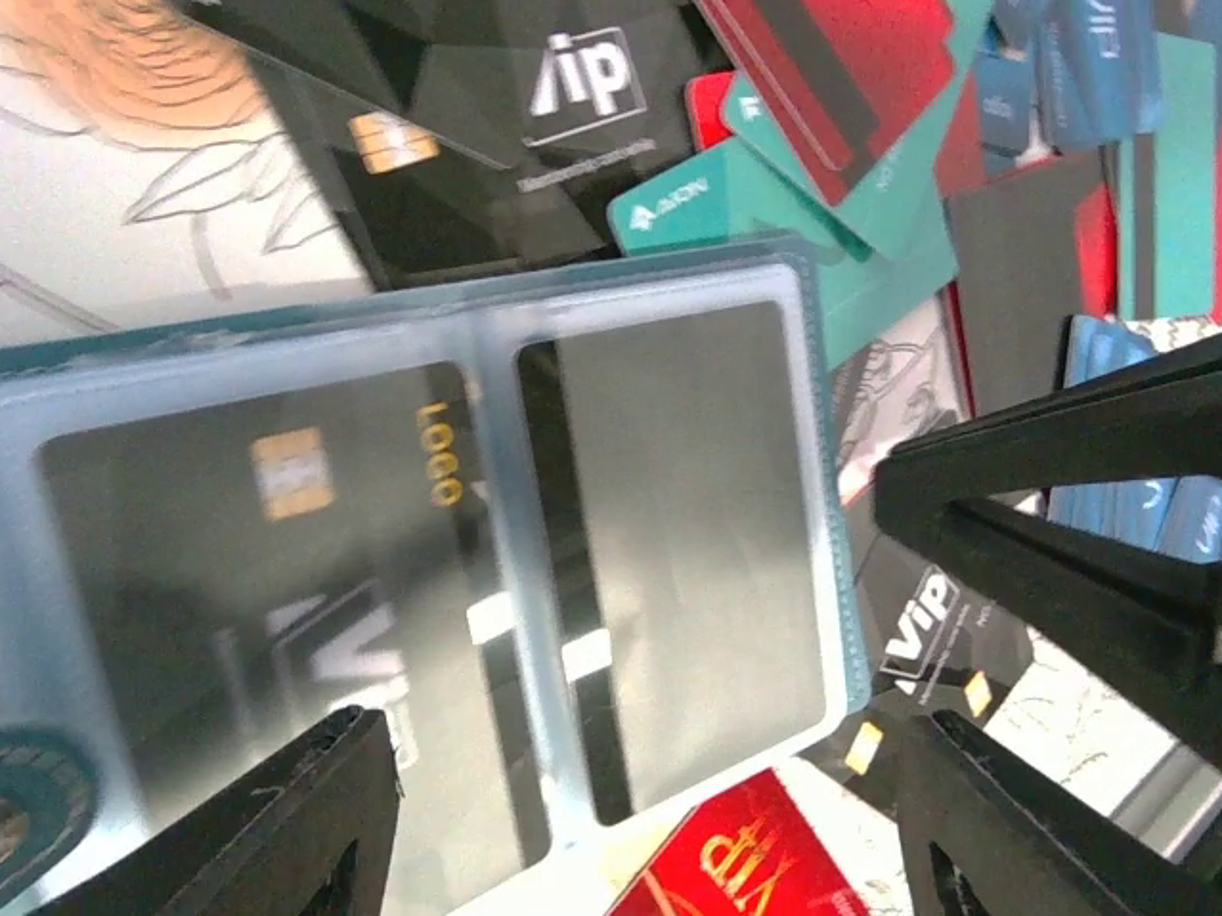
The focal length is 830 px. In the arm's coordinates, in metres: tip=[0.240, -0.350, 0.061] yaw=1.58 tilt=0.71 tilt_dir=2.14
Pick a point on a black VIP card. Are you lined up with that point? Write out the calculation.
Black VIP card: pixel (274, 519)
Where the gripper would land, going straight down: (490, 658)
Gap right in the image: about -0.031 m
Gap up in the image: about 0.025 m
Image right, in the arm's axes = (cos(yaw), sin(yaw)) = (cos(1.58), sin(1.58)) = (-0.009, 1.000)
Image up, in the arm's axes = (-sin(yaw), cos(yaw)) = (-1.000, -0.009)
Move = gap right * image right + gap up * image up = -0.031 * (-0.009, 1.000) + 0.025 * (-1.000, -0.009) = (-0.025, -0.031) m
Goal = tip + move = (0.240, -0.350) + (-0.025, -0.031) = (0.215, -0.381) m
Distance to move = sqrt((-0.025)^2 + (-0.031)^2) = 0.040 m
Lined up (within 0.02 m)? 0.040 >= 0.02, so no
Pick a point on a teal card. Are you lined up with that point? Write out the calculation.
Teal card: pixel (718, 199)
Where the gripper would land, going straight down: (490, 658)
Gap right in the image: about 0.052 m
Gap up in the image: about 0.078 m
Image right, in the arm's axes = (cos(yaw), sin(yaw)) = (cos(1.58), sin(1.58)) = (-0.009, 1.000)
Image up, in the arm's axes = (-sin(yaw), cos(yaw)) = (-1.000, -0.009)
Move = gap right * image right + gap up * image up = 0.052 * (-0.009, 1.000) + 0.078 * (-1.000, -0.009) = (-0.078, 0.051) m
Goal = tip + move = (0.240, -0.350) + (-0.078, 0.051) = (0.162, -0.299) m
Distance to move = sqrt((-0.078)^2 + 0.051^2) = 0.093 m
Lined up (within 0.02 m)? 0.093 >= 0.02, so no
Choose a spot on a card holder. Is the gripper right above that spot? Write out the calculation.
Card holder: pixel (454, 509)
Where the gripper would land, going straight down: (490, 658)
Gap right in the image: about -0.006 m
Gap up in the image: about 0.024 m
Image right, in the arm's axes = (cos(yaw), sin(yaw)) = (cos(1.58), sin(1.58)) = (-0.009, 1.000)
Image up, in the arm's axes = (-sin(yaw), cos(yaw)) = (-1.000, -0.009)
Move = gap right * image right + gap up * image up = -0.006 * (-0.009, 1.000) + 0.024 * (-1.000, -0.009) = (-0.024, -0.006) m
Goal = tip + move = (0.240, -0.350) + (-0.024, -0.006) = (0.216, -0.356) m
Distance to move = sqrt((-0.024)^2 + (-0.006)^2) = 0.025 m
Lined up (within 0.02 m)? 0.025 >= 0.02, so no
